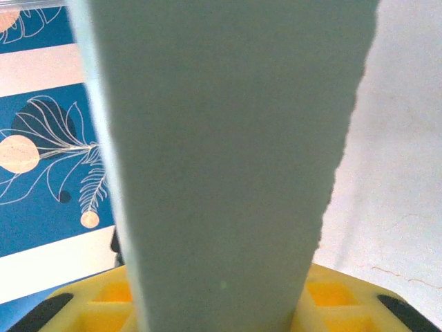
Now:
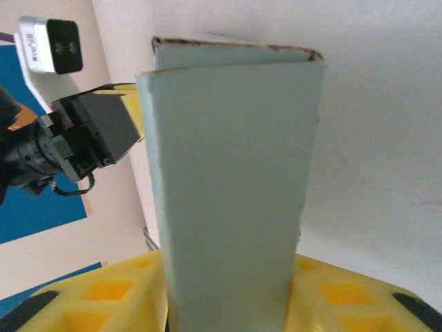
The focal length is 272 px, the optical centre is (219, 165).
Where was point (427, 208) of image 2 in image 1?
out of view
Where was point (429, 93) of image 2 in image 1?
out of view
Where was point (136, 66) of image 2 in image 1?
hidden
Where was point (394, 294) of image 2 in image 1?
on the gripper
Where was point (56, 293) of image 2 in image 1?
on the gripper
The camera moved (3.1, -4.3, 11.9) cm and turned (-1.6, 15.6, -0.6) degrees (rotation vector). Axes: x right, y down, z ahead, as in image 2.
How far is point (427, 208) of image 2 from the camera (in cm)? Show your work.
Same point in image 1: out of view, so can't triangulate
Depth by eye ≈ 10.8 cm
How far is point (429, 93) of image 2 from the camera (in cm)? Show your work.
Same point in image 1: out of view, so can't triangulate
Depth by eye ≈ 9.7 cm
